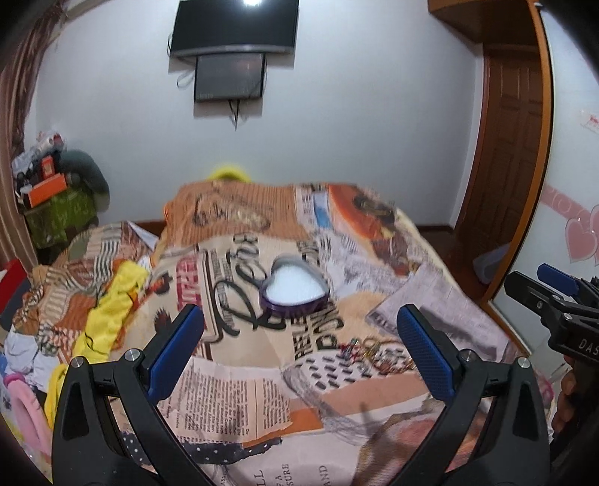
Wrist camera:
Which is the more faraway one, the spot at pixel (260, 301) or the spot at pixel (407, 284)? spot at pixel (407, 284)
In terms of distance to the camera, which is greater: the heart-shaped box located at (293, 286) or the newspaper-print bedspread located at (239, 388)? heart-shaped box
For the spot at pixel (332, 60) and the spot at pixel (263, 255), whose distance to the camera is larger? spot at pixel (332, 60)
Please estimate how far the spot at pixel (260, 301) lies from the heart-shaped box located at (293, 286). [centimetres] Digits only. 5.5
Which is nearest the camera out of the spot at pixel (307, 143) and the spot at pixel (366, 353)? spot at pixel (366, 353)
